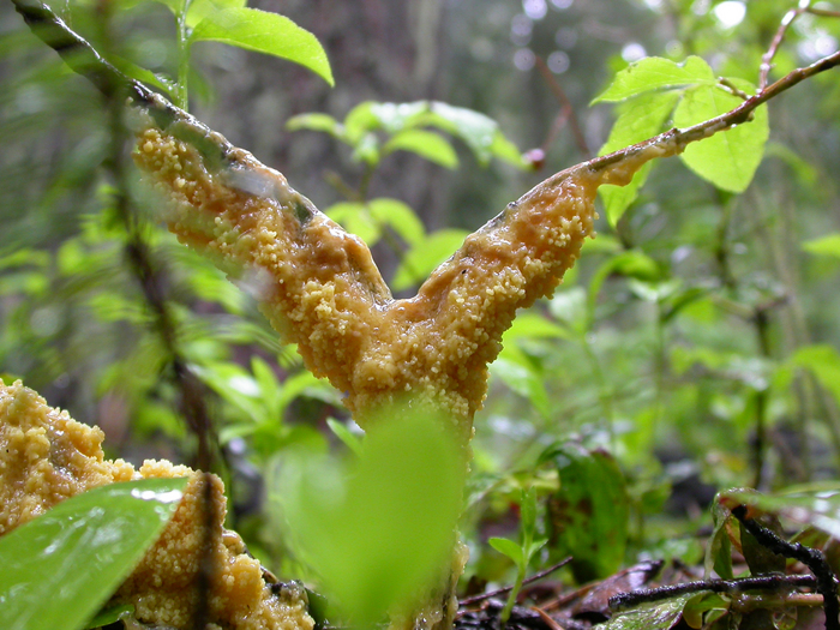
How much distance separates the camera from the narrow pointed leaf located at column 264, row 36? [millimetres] Close to 180mm.
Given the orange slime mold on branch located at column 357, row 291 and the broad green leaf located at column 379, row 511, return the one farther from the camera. The orange slime mold on branch is deeper.
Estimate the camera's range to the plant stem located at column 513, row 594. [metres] Approximately 0.182m.
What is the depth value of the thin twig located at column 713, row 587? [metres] Approximately 0.171m.
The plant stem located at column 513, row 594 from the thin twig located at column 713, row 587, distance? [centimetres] approx 4.1cm
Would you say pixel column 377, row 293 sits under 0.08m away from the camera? No
